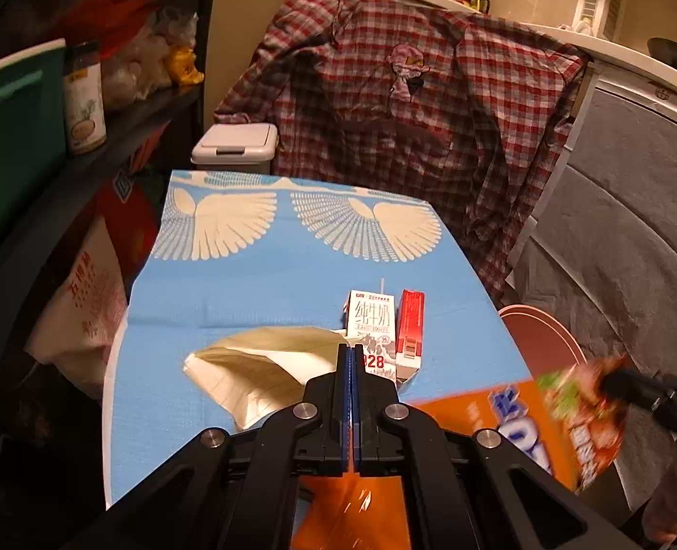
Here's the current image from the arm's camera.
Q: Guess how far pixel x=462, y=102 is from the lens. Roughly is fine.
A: Approx. 57 centimeters
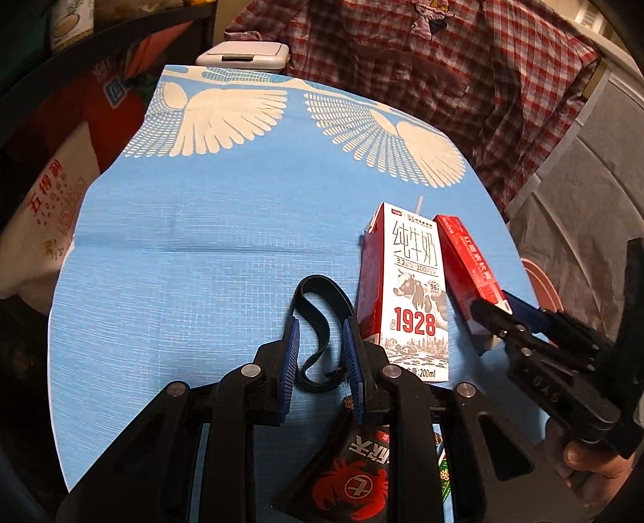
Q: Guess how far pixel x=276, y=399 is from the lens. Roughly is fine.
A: Approx. 7 centimeters
